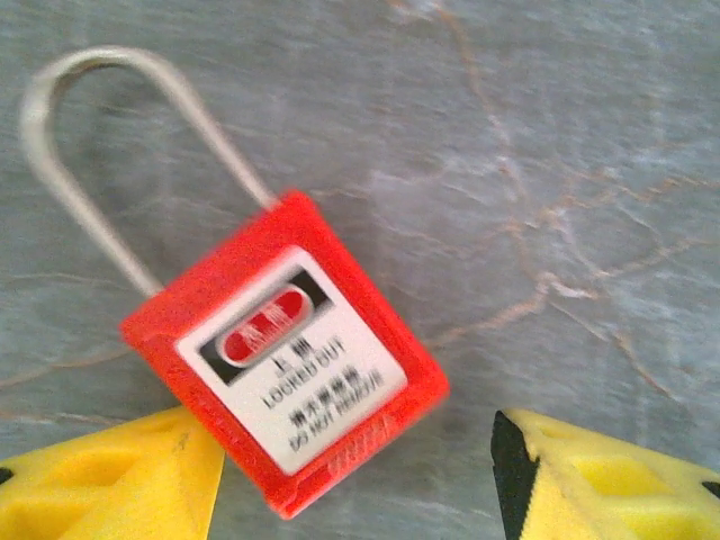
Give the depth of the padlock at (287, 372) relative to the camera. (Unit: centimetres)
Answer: Along the camera's viewing axis, the padlock at (287, 372) is 7.4 cm out.
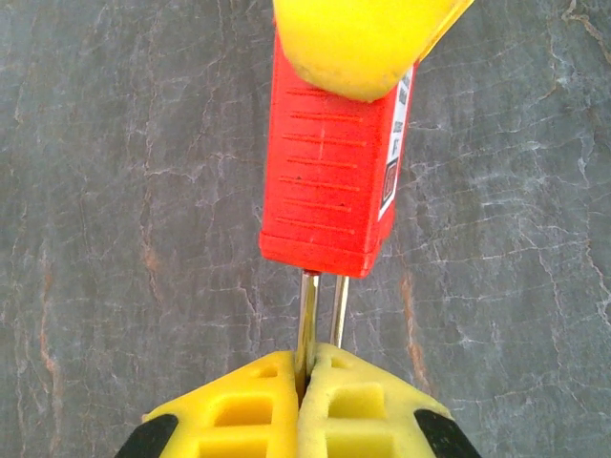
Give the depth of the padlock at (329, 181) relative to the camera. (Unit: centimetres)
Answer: Along the camera's viewing axis, the padlock at (329, 181) is 6.1 cm out.
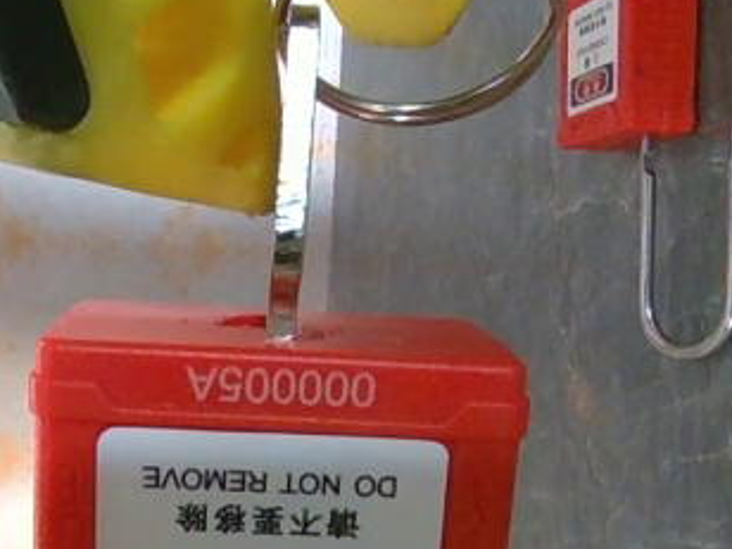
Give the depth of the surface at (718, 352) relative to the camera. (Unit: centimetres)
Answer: Along the camera's viewing axis, the surface at (718, 352) is 24.0 cm out.
